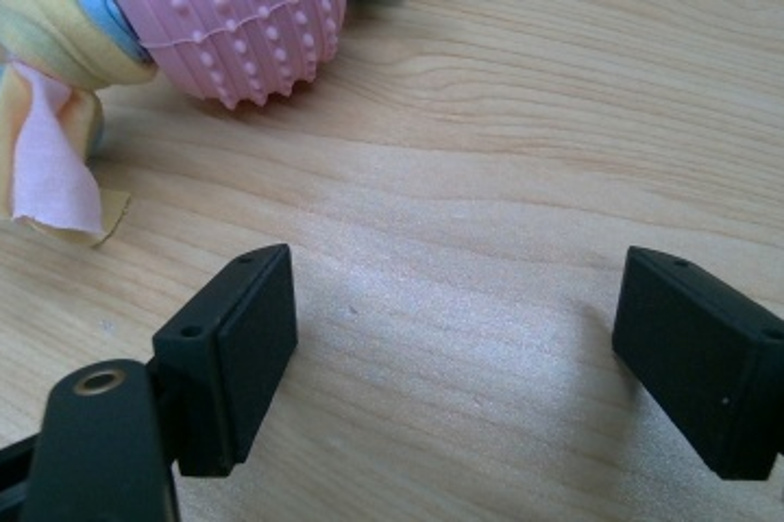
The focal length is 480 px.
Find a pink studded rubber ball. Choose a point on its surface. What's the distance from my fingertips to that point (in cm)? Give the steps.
Where the fingertips would meet: at (454, 288), depth: about 11.2 cm
Pink studded rubber ball: at (234, 48), depth: about 10.6 cm
Forward = object depth - fingertip depth = 10.6 - 11.2 = -0.6 cm
Right of the fingertips: about -5.0 cm
Down from the fingertips: about -5.4 cm
Distance = sqrt(forward^2 + right^2 + down^2) = sqrt((-0.6)^2 + (-5.0)^2 + (-5.4)^2) = 7.4 cm
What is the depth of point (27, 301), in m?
0.109
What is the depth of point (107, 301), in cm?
10.9
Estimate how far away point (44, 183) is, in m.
0.091
